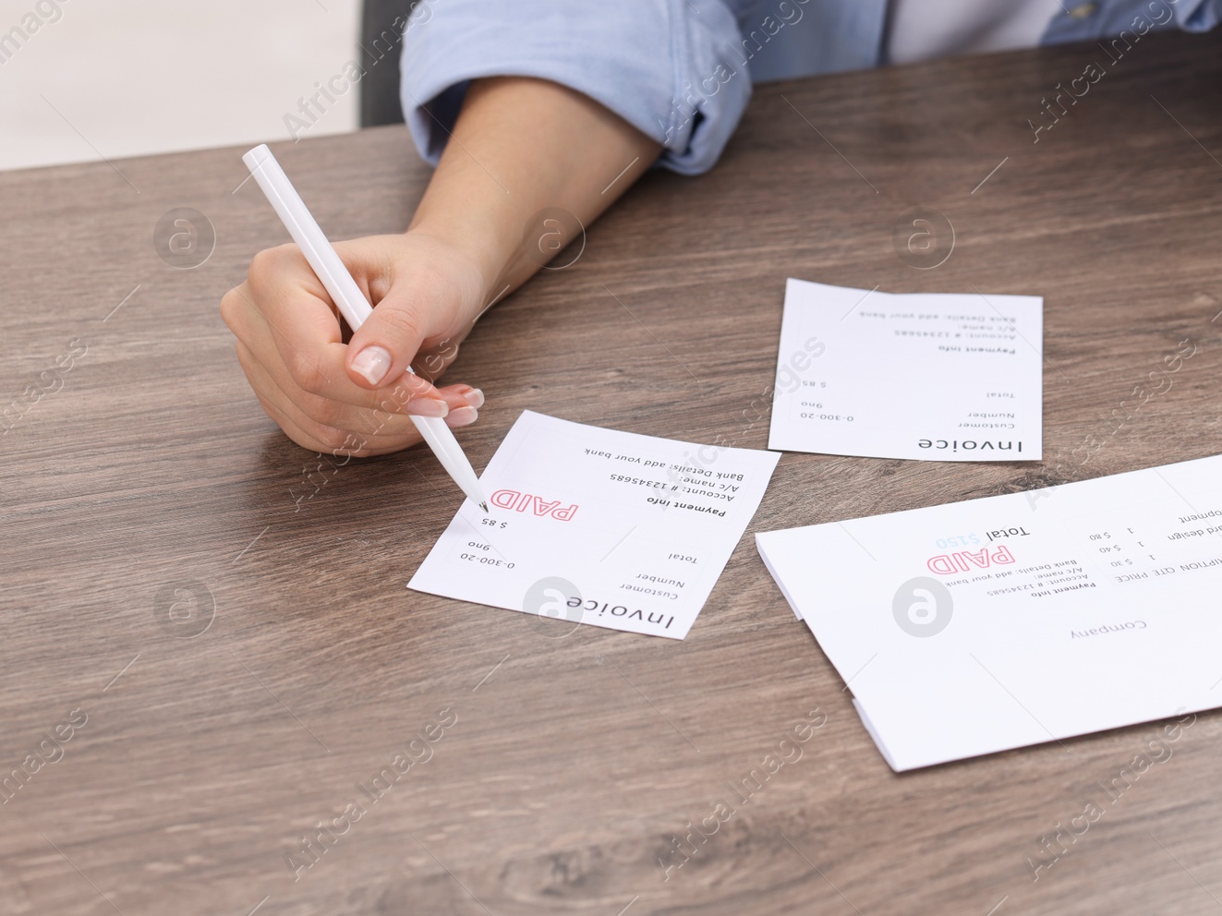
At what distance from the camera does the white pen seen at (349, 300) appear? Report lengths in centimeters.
53.0
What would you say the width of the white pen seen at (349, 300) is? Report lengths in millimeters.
10
